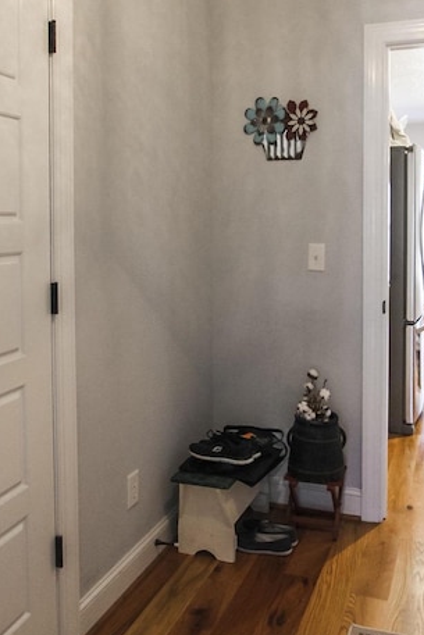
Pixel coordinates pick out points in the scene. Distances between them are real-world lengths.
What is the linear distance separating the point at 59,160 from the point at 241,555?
1.67m

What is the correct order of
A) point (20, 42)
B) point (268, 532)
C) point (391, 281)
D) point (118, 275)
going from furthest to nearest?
point (391, 281) → point (268, 532) → point (118, 275) → point (20, 42)

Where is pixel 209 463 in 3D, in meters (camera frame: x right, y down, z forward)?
(0.00, 0.56, 2.54)

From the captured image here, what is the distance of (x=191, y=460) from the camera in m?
2.57

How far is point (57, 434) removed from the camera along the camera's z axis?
1.92 m

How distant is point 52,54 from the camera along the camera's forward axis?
1.72 meters

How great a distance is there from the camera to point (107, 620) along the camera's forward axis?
2210 millimetres

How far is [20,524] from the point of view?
181 centimetres

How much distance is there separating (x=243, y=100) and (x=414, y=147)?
1.48 m

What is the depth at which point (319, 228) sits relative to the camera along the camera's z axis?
2.69m

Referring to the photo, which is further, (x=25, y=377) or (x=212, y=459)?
(x=212, y=459)

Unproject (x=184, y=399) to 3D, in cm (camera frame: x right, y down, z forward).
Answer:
(-11, 33, 271)

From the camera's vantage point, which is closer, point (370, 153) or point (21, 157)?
point (21, 157)

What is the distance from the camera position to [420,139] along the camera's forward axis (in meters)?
8.54

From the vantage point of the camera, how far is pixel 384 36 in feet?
7.99

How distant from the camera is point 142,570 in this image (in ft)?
8.07

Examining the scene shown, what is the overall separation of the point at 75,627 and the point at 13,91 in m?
1.60

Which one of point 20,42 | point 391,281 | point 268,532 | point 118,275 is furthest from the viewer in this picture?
point 391,281

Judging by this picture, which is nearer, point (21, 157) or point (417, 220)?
point (21, 157)

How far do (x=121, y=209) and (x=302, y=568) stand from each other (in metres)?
1.50

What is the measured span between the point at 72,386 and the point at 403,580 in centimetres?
141

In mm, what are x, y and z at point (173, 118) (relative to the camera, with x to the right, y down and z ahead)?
(-156, -814, 2426)

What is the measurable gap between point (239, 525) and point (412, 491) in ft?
3.02
